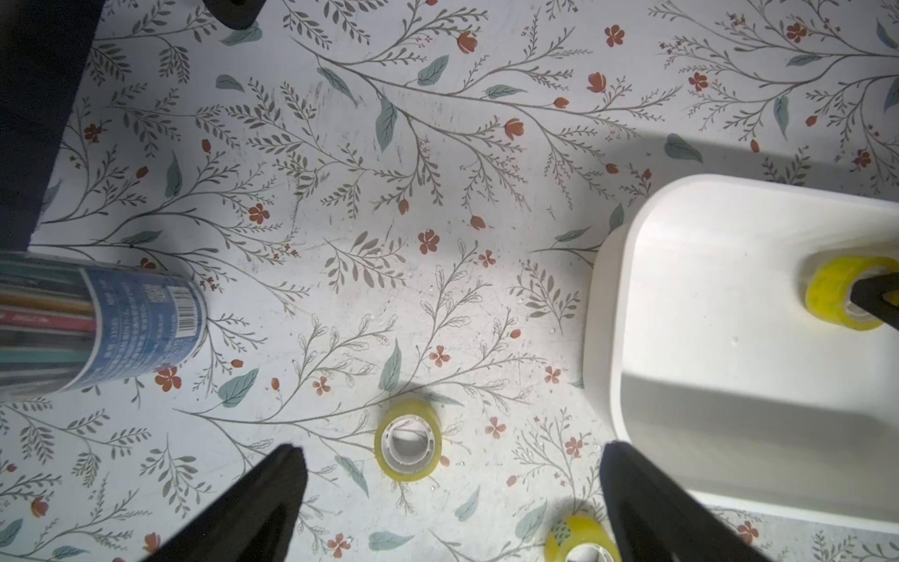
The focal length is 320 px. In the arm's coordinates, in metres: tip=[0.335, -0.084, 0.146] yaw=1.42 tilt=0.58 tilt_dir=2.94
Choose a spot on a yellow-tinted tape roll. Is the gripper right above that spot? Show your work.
Yellow-tinted tape roll: pixel (407, 469)
Going straight down, the gripper lands at: (444, 374)
Error right in the image: about -0.026 m
Error up in the image: about -0.057 m
Image right, in the arm's axes = (cos(yaw), sin(yaw)) = (cos(1.42), sin(1.42)) = (0.150, 0.989)
Image up, in the arm's axes = (-sin(yaw), cos(yaw)) = (-0.989, 0.150)
Move = error right * image right + error up * image up = -0.026 * (0.150, 0.989) + (-0.057) * (-0.989, 0.150) = (0.052, -0.034) m
Target = tip + move = (0.335, -0.084) + (0.052, -0.034) = (0.387, -0.118) m
Distance to move = sqrt(0.052^2 + (-0.034)^2) = 0.062 m
Lined up (within 0.02 m)? 0.062 >= 0.02, so no
